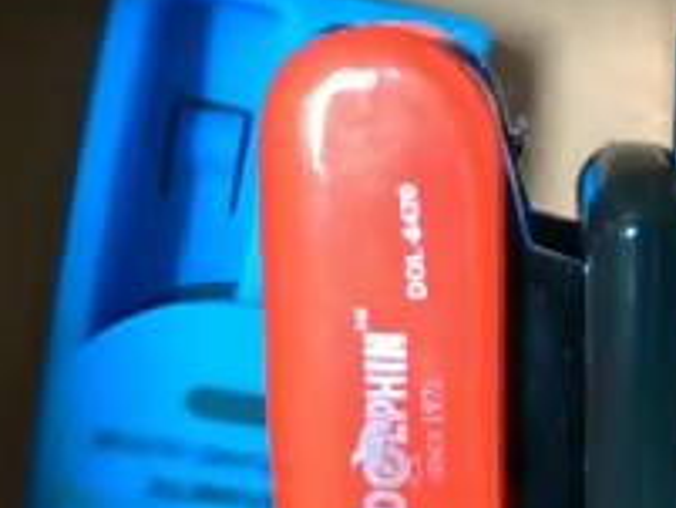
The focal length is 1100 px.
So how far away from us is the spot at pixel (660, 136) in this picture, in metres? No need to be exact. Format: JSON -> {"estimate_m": 0.18}
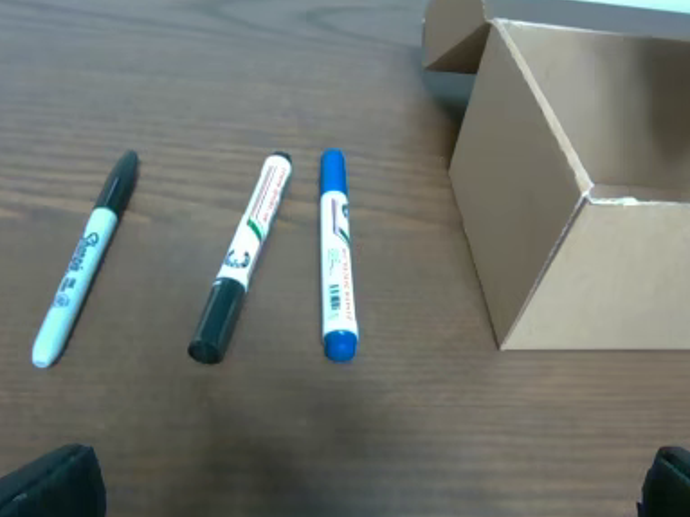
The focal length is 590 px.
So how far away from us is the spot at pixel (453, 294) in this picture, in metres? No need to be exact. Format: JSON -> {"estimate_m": 0.30}
